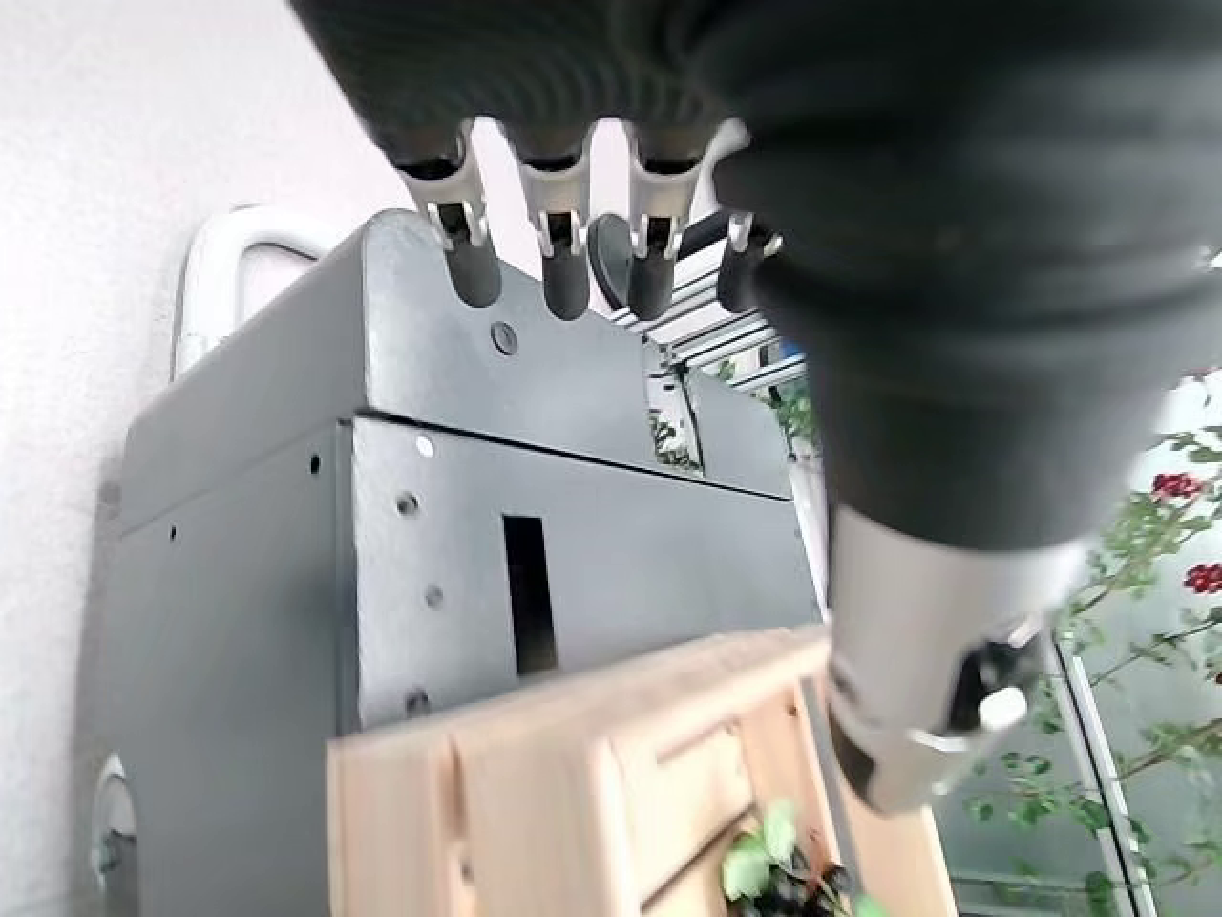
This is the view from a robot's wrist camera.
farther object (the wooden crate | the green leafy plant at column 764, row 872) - the green leafy plant
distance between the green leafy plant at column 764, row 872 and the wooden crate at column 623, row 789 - 0.288 m
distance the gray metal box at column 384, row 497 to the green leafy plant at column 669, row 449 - 0.316 m
